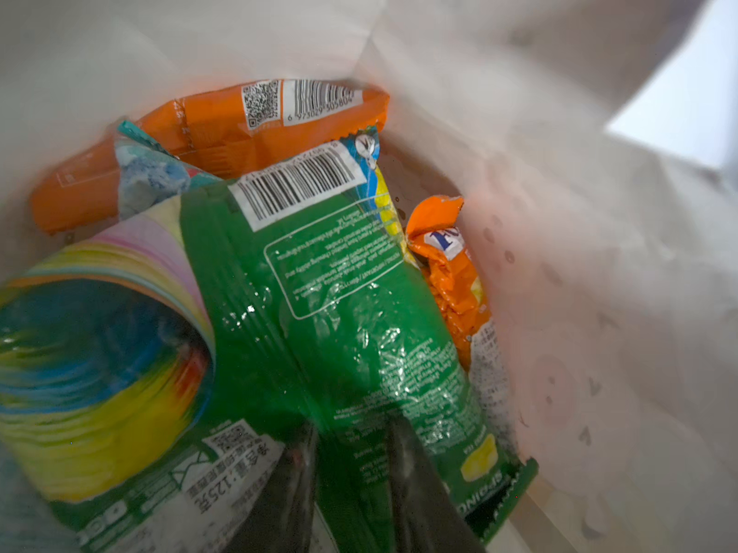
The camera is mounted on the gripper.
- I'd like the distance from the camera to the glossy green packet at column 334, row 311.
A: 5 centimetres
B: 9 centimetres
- B: 9 centimetres
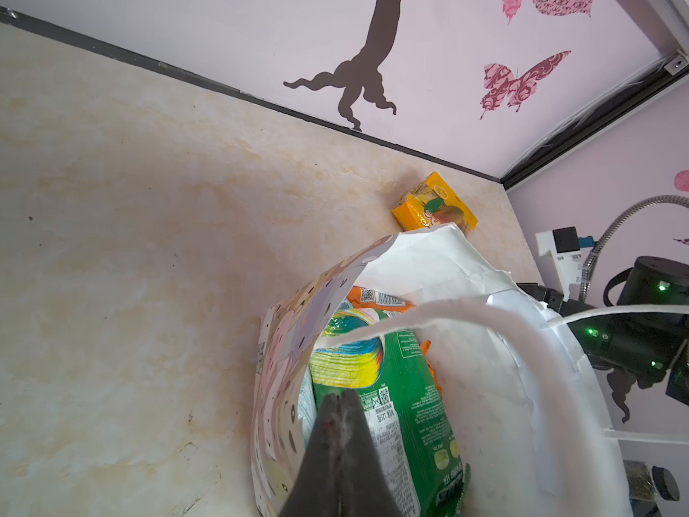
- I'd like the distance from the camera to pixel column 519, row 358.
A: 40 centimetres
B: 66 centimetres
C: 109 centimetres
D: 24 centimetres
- D: 24 centimetres
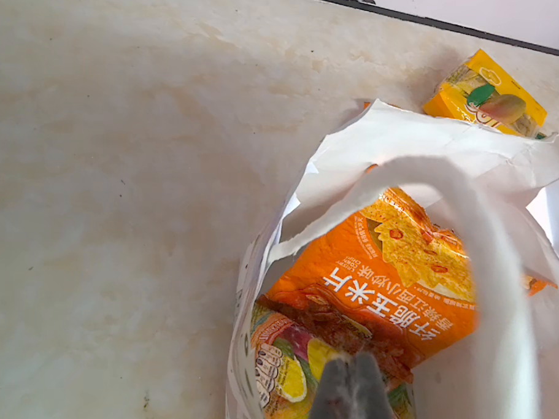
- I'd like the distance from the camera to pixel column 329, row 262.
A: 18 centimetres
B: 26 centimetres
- B: 26 centimetres
